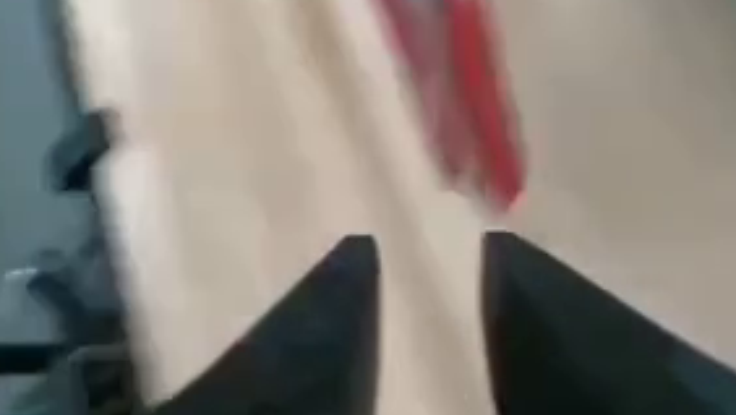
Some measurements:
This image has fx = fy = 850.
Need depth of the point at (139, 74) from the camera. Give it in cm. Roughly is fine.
51 centimeters.
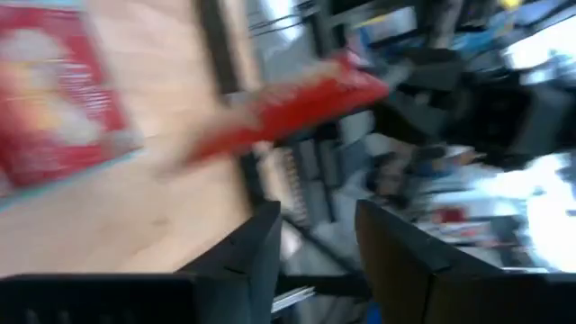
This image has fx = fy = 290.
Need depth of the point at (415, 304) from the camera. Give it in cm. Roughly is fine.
6 centimeters.
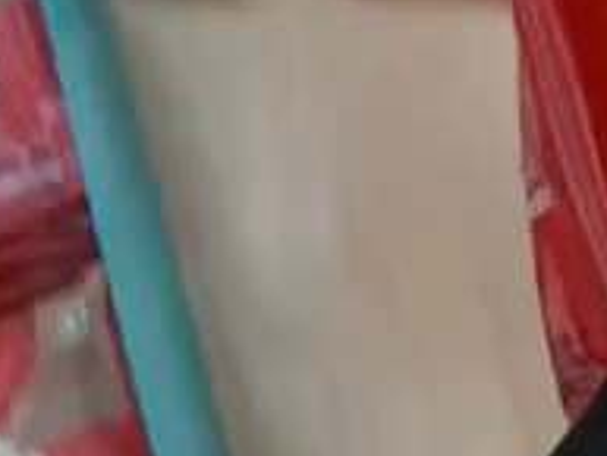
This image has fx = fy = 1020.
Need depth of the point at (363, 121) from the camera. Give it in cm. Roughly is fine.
32 centimeters.
